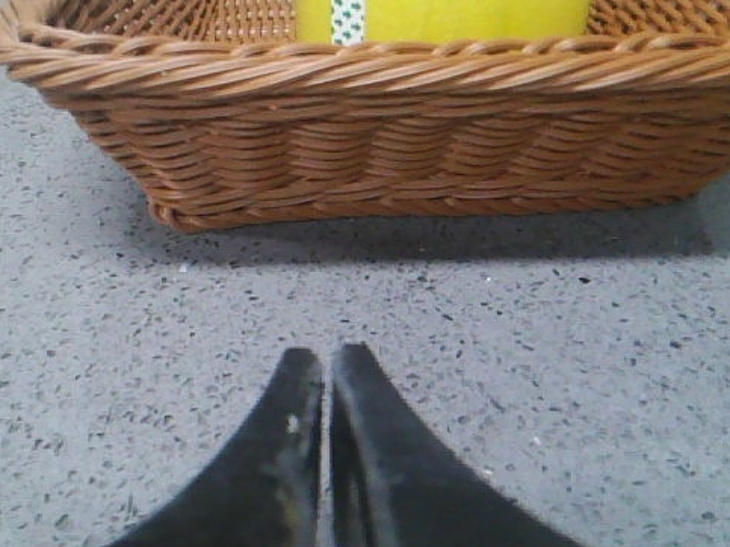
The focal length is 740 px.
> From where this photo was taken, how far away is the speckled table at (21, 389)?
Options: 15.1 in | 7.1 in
7.1 in
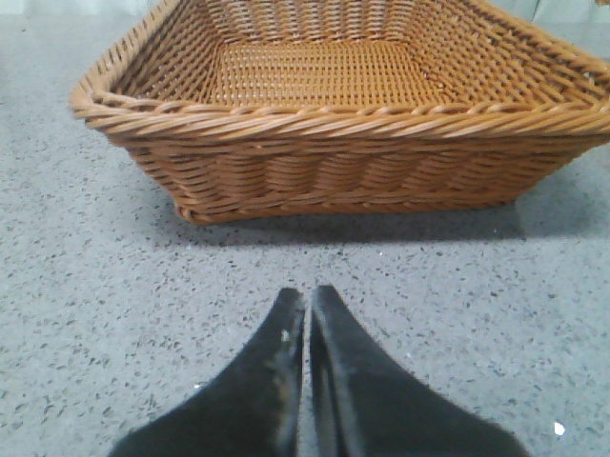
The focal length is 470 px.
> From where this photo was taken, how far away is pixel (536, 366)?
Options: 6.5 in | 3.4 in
6.5 in
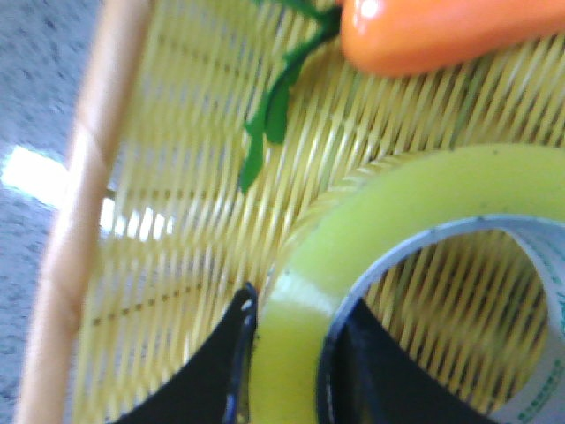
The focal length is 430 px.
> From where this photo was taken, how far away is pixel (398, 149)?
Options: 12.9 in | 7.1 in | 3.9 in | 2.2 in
7.1 in
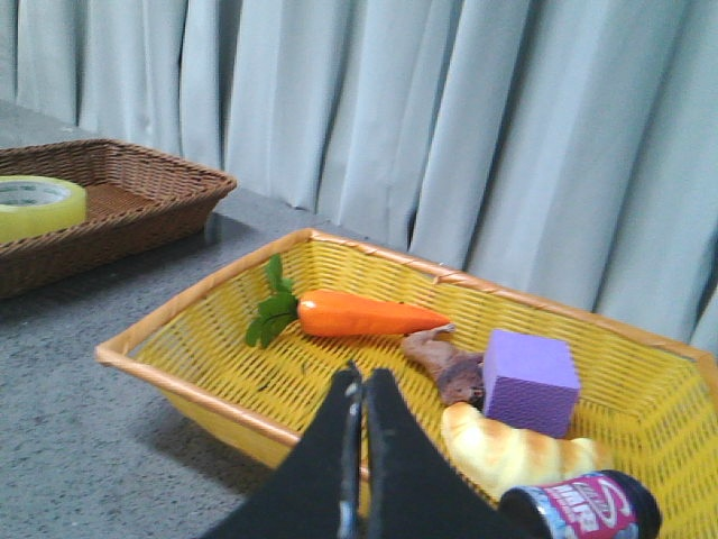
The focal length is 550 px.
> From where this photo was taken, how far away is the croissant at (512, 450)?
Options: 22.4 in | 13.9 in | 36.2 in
13.9 in
